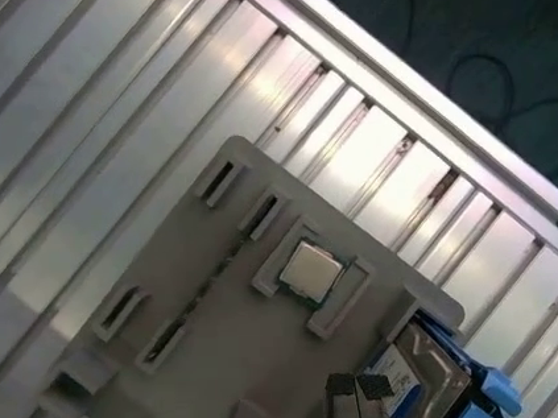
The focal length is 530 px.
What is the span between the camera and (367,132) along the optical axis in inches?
14.57

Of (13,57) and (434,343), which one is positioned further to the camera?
(13,57)

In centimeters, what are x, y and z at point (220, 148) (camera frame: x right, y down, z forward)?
(-4.0, -4.3, 36.9)

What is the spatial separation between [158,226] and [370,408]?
257 mm

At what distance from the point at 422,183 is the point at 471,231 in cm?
5.0

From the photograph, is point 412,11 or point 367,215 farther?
point 412,11

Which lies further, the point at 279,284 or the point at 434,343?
the point at 279,284

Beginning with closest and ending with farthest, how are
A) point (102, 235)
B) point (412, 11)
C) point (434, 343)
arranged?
point (434, 343)
point (102, 235)
point (412, 11)

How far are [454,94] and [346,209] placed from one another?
3.083 ft

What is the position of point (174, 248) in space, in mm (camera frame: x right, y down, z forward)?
(-71, 27, 367)

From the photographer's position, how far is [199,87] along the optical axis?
1.232ft

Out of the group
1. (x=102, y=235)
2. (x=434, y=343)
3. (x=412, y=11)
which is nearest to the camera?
(x=434, y=343)

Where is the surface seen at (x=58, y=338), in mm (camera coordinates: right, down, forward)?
(-153, 90, 379)

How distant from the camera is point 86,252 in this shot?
0.379 m

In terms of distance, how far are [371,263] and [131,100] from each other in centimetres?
20.4

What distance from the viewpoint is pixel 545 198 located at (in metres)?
0.363

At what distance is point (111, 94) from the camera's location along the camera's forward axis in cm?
37.8

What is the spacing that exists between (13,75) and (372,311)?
0.302 m

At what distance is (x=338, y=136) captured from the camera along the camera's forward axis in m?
0.375

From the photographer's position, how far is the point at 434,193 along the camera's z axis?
37.3 centimetres

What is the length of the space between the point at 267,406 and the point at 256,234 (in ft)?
0.402

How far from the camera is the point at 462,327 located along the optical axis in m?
0.367

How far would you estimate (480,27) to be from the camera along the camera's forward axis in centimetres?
119.0
